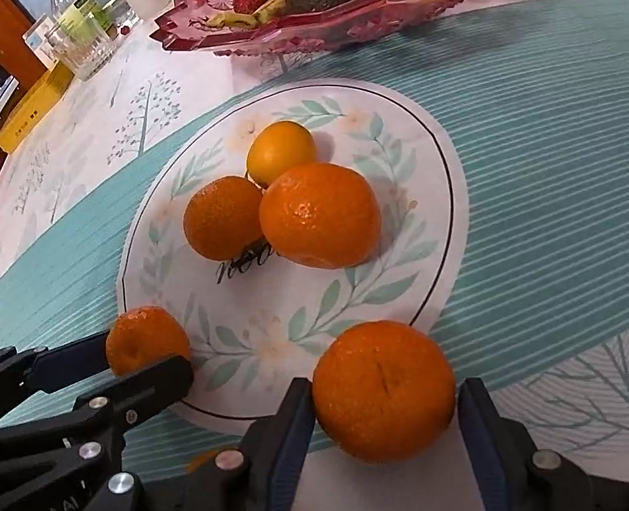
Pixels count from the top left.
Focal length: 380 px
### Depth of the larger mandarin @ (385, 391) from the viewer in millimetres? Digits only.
97

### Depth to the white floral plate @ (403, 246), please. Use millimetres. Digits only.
154

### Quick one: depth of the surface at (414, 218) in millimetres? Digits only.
157

